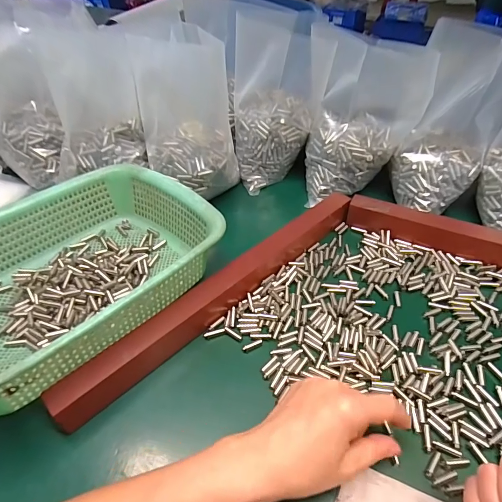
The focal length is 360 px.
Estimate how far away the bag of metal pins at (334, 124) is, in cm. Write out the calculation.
Edges: (321, 23), (311, 207)
True span ≈ 25.3 cm
Span in pixels = √((321 − 311)² + (207 − 23)²) = 184 px
Depth = focal length × true span / span in pixels = 360 × 25.3 / 184 = 49.5 cm
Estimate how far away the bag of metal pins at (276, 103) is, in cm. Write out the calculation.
Edges: (258, 18), (258, 193)
True span ≈ 26.2 cm
Span in pixels = 193 − 18 = 175 px
Depth = focal length × true span / span in pixels = 360 × 26.2 / 175 = 53.9 cm
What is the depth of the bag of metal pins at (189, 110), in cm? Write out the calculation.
Edges: (177, 22), (209, 199)
True span ≈ 24.3 cm
Span in pixels = √((209 − 177)² + (199 − 22)²) = 180 px
Depth = focal length × true span / span in pixels = 360 × 24.3 / 180 = 48.6 cm
